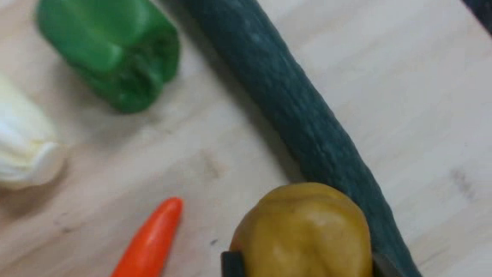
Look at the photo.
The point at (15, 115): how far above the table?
It's 3.8 cm up.
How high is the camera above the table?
It's 32.7 cm up.
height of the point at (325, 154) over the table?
It's 3.5 cm up.
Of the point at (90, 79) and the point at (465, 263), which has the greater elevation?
The point at (90, 79) is higher.
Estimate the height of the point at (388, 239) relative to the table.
Its height is 2.6 cm.
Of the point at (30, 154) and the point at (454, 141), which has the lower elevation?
The point at (454, 141) is lower.
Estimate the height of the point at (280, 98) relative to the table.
Its height is 3.4 cm.
